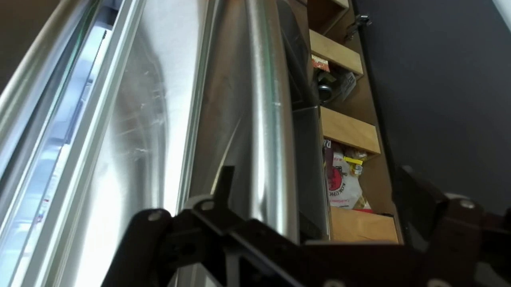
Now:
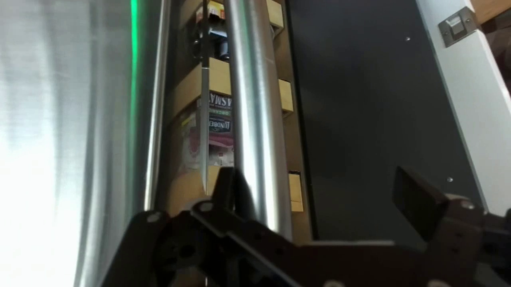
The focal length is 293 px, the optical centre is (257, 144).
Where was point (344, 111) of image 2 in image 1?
[444, 156]
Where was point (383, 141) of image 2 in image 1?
[498, 188]
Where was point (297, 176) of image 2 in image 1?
[390, 218]
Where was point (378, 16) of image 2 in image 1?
[478, 67]
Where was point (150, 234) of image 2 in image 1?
on the gripper
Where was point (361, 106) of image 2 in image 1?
[465, 152]
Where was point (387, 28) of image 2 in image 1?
[490, 78]
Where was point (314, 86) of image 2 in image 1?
[403, 131]
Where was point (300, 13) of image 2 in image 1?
[381, 62]
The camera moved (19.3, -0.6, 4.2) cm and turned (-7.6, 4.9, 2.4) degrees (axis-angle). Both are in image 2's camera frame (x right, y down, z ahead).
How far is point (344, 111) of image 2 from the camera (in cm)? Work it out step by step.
Match in image 1: (444, 156)
Lens distortion: small
Without the rotation = (444, 156) rotated by (7.6, -4.9, -2.4) degrees = (411, 110)
Shift in x = 411 - 344 = 67 px
Pixels from centre = 411 - 257 = 154 px
Depth = (focal length * move right - pixels from centre * move ahead) / shift = (293 * 19.3 - 154 * 4.2) / 67 = (5654.9 - 646.8) / 67 = 5008.1 / 67 = 74.7 cm
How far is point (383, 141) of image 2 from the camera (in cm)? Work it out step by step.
Match in image 1: (498, 188)
Lens distortion: small
Without the rotation = (498, 188) rotated by (7.6, -4.9, -2.4) degrees = (458, 138)
Shift in x = 458 - 383 = 75 px
Pixels from centre = 458 - 257 = 201 px
Depth = (focal length * move right - pixels from centre * move ahead) / shift = (293 * 19.3 - 201 * 4.2) / 75 = (5654.9 - 844.2) / 75 = 4810.7 / 75 = 64.1 cm
